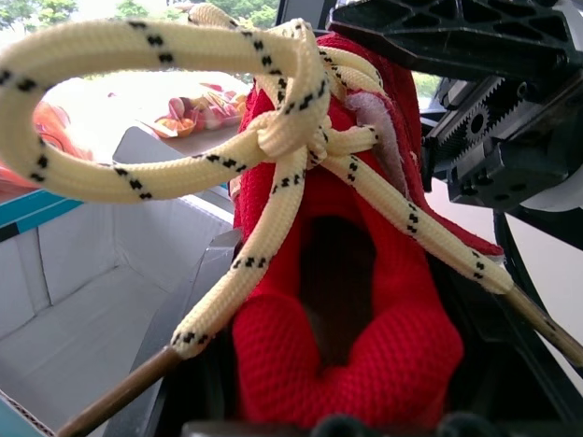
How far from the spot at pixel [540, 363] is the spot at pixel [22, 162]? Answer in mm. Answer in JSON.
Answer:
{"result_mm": 84}
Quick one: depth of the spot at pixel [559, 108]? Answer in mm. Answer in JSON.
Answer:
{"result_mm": 93}
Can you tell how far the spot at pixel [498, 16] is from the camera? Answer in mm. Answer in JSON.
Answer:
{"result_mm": 89}
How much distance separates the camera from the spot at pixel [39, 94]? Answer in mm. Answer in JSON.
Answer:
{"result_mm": 50}
